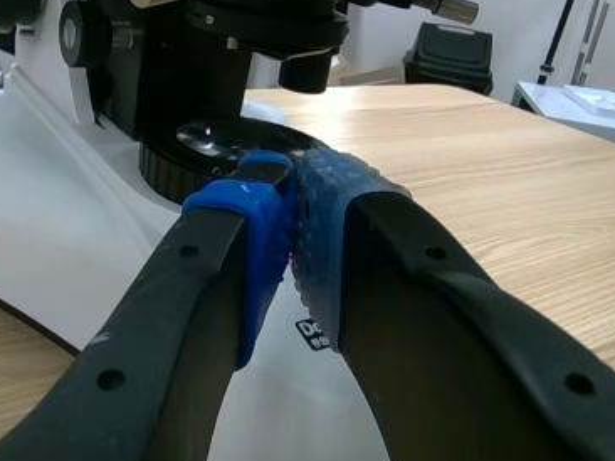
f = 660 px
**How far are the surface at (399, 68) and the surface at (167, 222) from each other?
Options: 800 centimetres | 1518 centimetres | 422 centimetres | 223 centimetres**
223 centimetres

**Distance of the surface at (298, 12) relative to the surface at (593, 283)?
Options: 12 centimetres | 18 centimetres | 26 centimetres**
26 centimetres

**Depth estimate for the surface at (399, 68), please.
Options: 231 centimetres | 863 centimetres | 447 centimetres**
231 centimetres

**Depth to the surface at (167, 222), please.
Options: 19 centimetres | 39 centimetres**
19 centimetres

